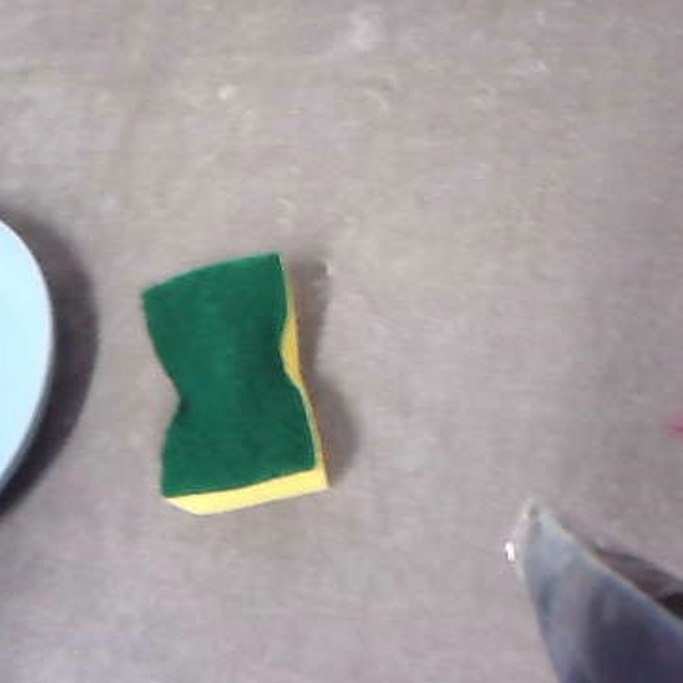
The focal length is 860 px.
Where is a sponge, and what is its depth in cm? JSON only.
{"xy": [244, 446], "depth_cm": 34.0}
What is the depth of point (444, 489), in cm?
34.1
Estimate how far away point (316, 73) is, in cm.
43.6
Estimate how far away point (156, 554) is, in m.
0.373
